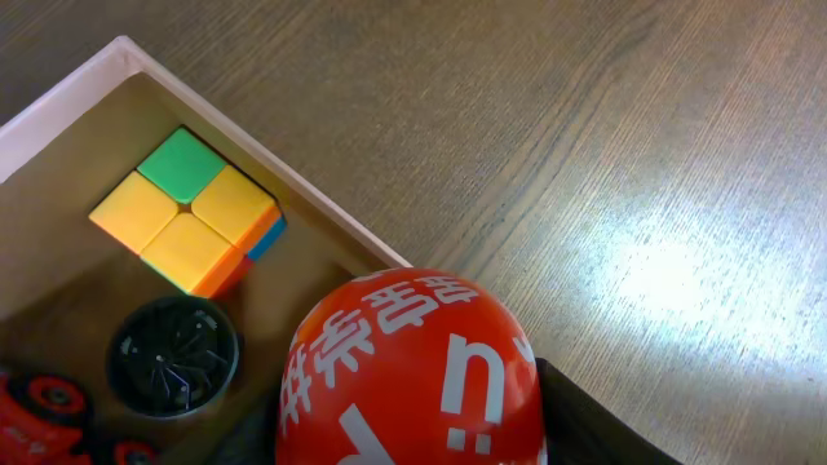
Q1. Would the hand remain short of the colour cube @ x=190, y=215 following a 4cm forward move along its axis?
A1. Yep

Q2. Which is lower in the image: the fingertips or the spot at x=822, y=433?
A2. The spot at x=822, y=433

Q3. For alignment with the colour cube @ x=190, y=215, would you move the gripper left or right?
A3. Left

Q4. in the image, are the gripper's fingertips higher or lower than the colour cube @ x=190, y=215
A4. Lower

